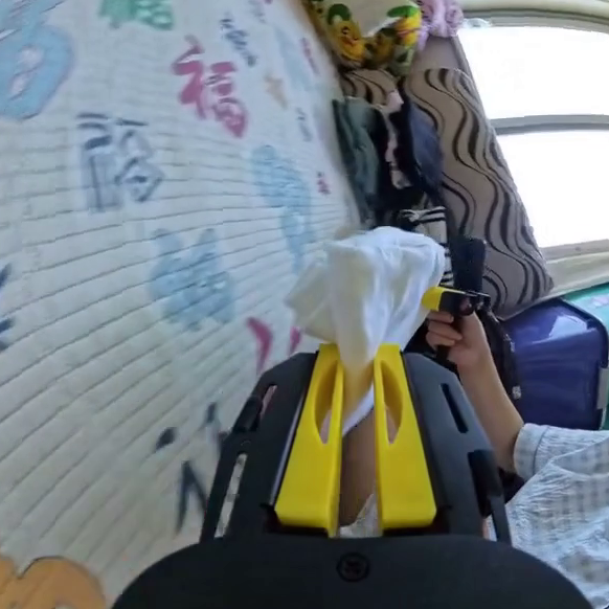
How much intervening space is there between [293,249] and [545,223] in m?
1.406

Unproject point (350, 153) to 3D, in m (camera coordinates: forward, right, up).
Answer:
(0.644, 0.095, 0.358)

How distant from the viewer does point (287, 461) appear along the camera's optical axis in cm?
7.2

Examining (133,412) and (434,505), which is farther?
(133,412)

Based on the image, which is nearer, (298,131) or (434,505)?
(434,505)

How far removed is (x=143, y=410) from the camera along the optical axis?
148 millimetres

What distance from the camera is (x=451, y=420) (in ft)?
0.244

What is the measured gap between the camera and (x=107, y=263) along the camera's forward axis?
143mm

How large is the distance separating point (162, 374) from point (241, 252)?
12.4 centimetres

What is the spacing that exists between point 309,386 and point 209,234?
0.538 ft

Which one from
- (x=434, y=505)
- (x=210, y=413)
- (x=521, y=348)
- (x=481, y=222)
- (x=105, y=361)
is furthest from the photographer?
(x=481, y=222)

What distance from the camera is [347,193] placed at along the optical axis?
62.2 centimetres

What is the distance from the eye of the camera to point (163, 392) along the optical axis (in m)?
0.163

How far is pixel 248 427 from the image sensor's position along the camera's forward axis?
0.083 metres

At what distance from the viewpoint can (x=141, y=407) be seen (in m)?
0.147

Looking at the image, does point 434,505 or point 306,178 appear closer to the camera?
point 434,505

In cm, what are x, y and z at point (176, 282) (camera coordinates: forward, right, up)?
(18.7, -8.4, 1.6)

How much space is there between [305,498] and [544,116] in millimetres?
1686

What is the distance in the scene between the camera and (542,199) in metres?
1.057

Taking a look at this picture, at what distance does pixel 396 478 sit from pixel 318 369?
5.0cm

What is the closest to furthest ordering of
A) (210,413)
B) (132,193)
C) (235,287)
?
1. (132,193)
2. (210,413)
3. (235,287)

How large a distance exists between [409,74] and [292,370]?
3.840 ft

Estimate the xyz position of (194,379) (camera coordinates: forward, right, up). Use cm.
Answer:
(18.5, -7.4, -4.7)
